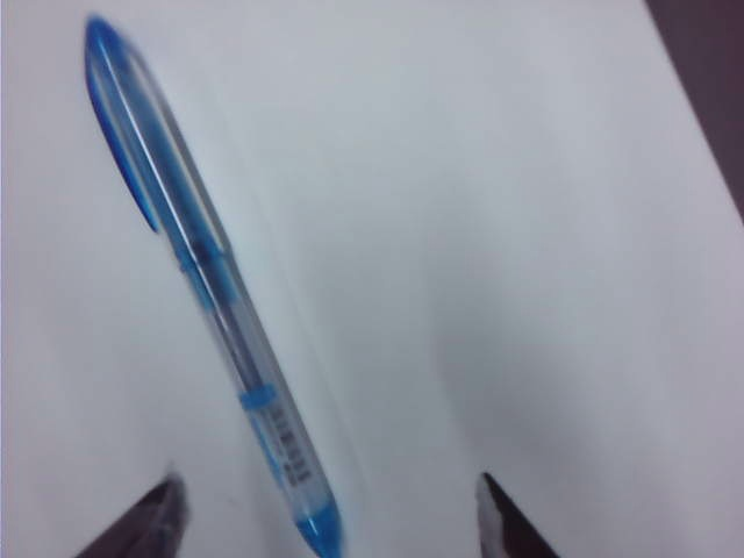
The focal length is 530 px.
* **the pen at (141, 130) left or right of hand:** Left.
* **TCP approach distance the pen at (141, 130):** 7.8 centimetres.
